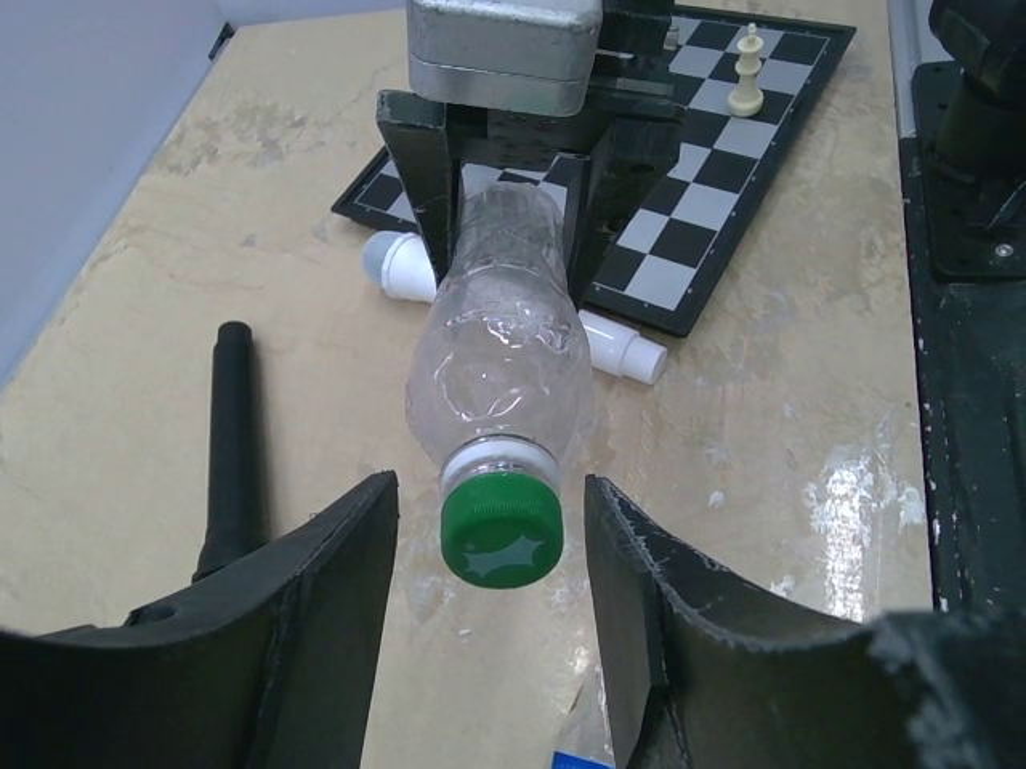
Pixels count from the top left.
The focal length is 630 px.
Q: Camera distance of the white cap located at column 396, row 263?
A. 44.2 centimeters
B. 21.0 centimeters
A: A
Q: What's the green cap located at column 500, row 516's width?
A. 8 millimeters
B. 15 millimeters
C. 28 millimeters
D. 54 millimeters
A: C
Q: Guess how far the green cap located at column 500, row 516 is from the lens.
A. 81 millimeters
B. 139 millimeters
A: B
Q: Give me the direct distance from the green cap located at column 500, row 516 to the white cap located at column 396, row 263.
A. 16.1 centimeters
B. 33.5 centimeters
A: B
